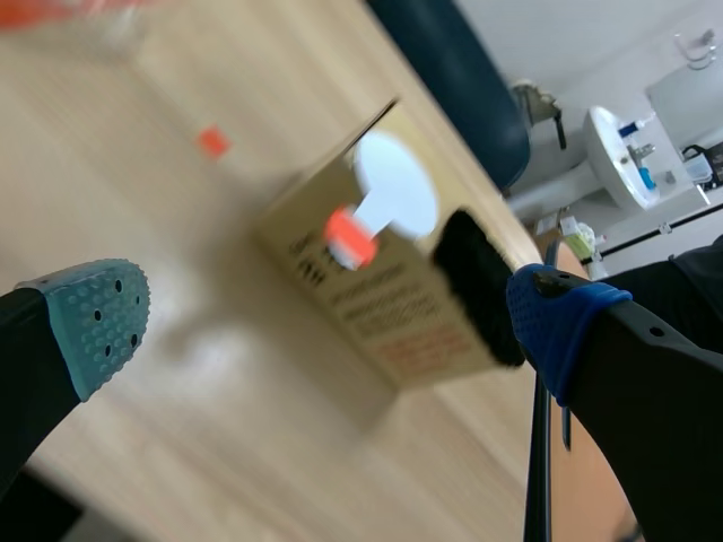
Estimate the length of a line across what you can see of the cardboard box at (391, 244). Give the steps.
Actual size ≈ 16.9 cm
Edge pixels: (323, 163), (493, 366)
Size in the image = √((493 − 323)² + (366 − 163)²) = 265 px
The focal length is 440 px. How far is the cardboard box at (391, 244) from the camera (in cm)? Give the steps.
Distance = focal length × actual size / size in the image = 440 × 16.9 / 265 = 28.1 cm
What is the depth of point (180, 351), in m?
0.244
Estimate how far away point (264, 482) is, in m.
0.252
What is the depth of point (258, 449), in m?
0.257
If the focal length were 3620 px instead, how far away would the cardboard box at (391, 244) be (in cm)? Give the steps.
Distance = focal length × actual size / size in the image = 3620 × 16.9 / 265 = 230.9 cm
